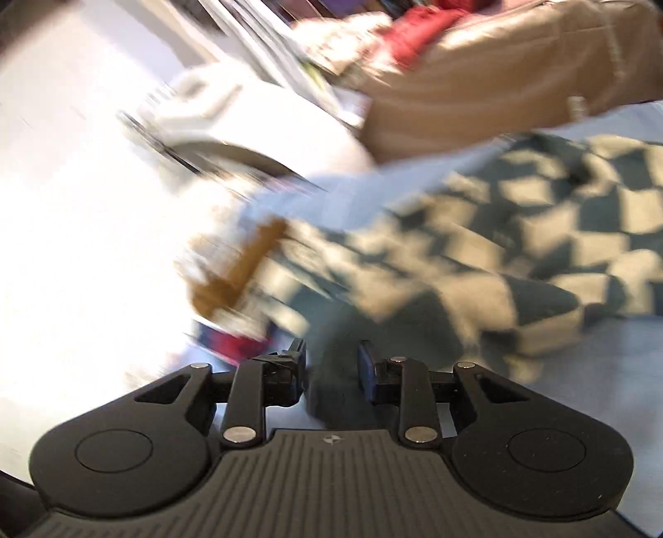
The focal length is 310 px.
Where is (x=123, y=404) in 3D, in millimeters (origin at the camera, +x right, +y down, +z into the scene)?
(-51, 33, 57)

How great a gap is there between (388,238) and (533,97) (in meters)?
0.876

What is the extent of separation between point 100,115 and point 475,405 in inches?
55.54

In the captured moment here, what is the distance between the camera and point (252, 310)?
50.3cm

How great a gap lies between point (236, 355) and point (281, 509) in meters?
0.486

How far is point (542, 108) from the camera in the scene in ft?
2.525

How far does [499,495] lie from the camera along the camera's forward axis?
0.035 metres

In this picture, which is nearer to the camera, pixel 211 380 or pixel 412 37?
pixel 211 380

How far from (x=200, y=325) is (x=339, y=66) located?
3.069 ft

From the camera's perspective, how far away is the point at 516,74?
2.337 feet

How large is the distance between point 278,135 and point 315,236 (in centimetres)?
50.4

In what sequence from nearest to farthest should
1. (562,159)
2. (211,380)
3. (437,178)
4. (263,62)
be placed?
(211,380) → (562,159) → (437,178) → (263,62)

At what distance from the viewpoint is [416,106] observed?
97.9 centimetres

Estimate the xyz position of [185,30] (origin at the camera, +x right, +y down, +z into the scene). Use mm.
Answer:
(-722, -1173, 1040)

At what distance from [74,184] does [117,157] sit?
208mm

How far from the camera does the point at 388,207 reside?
0.485m

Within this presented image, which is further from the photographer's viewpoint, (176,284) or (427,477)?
(176,284)

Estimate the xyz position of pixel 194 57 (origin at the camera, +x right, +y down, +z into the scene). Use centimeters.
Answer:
(-67.0, -103.1, 112.4)

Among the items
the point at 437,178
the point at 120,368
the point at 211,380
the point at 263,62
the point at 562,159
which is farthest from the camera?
the point at 263,62

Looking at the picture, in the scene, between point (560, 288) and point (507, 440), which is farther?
point (560, 288)

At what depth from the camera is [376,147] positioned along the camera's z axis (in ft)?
3.979

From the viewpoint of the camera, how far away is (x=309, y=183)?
776mm

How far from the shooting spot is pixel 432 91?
901 mm
